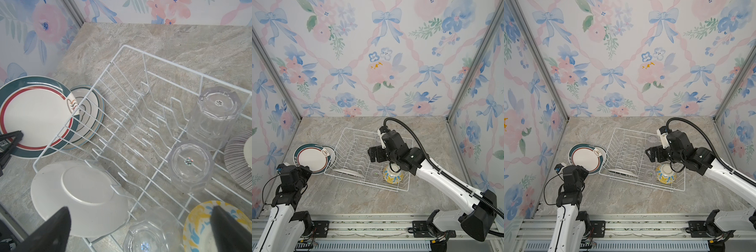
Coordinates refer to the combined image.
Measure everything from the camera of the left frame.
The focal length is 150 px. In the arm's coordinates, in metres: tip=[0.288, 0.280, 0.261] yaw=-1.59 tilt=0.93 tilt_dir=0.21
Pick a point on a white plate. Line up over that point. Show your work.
White plate: at (83, 195)
Spot straight below the gripper: (173, 206)
Offset right in the picture: about -0.133 m
Offset up in the picture: about 0.018 m
Picture right, in the arm's axes = (cos(yaw), sin(yaw)) = (cos(-1.59), sin(-1.59)) = (-0.019, -1.000)
Picture up, in the arm's axes = (-sin(yaw), cos(yaw)) = (1.000, -0.019)
Move = offset right * picture right + offset up * picture up = -0.133 * (-0.019, -1.000) + 0.018 * (1.000, -0.019) = (0.021, 0.133) m
Target = tip + move = (0.288, 0.280) + (0.021, 0.133) = (0.309, 0.413) m
Distance to move = sqrt(0.021^2 + 0.133^2) = 0.135 m
Lined up before the move (within 0.02 m)? 0.135 >= 0.02, so no
